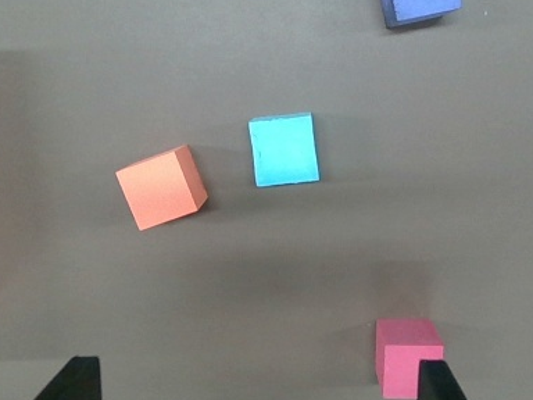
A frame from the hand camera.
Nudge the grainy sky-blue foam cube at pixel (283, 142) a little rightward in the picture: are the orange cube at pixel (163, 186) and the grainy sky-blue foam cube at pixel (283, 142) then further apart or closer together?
further apart
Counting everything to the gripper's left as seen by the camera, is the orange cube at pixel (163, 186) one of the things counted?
yes
